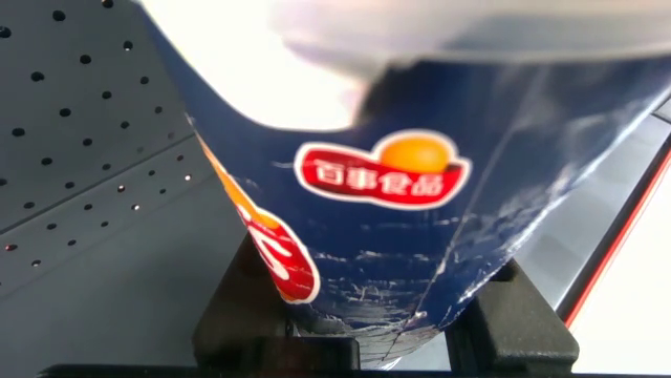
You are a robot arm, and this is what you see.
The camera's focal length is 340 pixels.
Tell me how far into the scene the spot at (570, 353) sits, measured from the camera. Roughly 0.063 meters.
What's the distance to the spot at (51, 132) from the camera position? Roughly 0.216 meters.
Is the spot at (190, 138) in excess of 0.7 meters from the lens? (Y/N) N.
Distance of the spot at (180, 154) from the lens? Roughly 0.296 meters.
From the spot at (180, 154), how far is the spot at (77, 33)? Roughly 0.117 meters.
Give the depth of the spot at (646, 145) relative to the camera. Roughly 0.414 meters.
